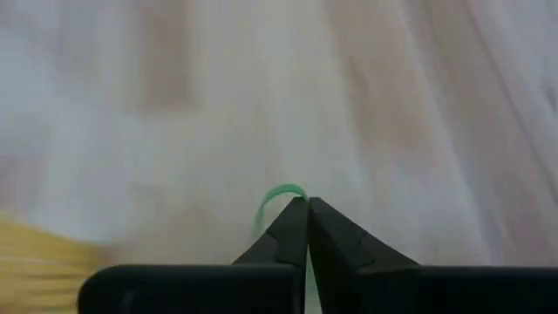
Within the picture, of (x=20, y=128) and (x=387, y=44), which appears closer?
(x=387, y=44)

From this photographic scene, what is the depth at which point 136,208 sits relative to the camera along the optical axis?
155 millimetres

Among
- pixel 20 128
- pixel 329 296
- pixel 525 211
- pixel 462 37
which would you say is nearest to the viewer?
pixel 329 296

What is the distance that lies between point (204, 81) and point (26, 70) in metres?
0.141

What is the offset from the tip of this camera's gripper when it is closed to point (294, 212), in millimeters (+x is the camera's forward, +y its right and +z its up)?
(-20, -6, 2)

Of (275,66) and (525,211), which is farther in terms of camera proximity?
(275,66)

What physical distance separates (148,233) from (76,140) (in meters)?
0.081

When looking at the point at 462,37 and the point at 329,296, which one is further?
the point at 462,37

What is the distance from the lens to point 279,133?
15.1 centimetres

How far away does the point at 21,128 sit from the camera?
186mm

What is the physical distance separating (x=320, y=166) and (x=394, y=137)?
1.53 inches

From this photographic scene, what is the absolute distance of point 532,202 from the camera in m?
0.120

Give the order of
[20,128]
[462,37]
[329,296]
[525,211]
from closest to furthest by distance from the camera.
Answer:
[329,296]
[525,211]
[462,37]
[20,128]

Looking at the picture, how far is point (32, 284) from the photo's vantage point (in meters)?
0.122

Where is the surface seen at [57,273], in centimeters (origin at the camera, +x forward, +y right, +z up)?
(13.1, -10.4, -5.3)

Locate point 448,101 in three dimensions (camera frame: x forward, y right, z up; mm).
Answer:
(138, 83, 29)

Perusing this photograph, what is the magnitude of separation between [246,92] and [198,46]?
0.048 m

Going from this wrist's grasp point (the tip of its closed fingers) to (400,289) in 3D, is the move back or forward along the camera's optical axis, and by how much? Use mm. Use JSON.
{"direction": "back", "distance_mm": 69}

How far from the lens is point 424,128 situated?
0.137m

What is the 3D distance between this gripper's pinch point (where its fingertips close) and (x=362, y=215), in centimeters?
3.7

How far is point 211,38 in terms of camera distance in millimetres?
177

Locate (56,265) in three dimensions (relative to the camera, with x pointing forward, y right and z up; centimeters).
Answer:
(13.2, -10.6, -5.0)

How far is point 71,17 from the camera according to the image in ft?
0.680

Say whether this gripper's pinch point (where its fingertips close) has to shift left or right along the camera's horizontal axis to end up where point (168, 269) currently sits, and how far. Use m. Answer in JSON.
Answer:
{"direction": "left", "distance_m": 0.025}

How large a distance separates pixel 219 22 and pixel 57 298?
17.2 cm

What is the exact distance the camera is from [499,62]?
13.9 centimetres
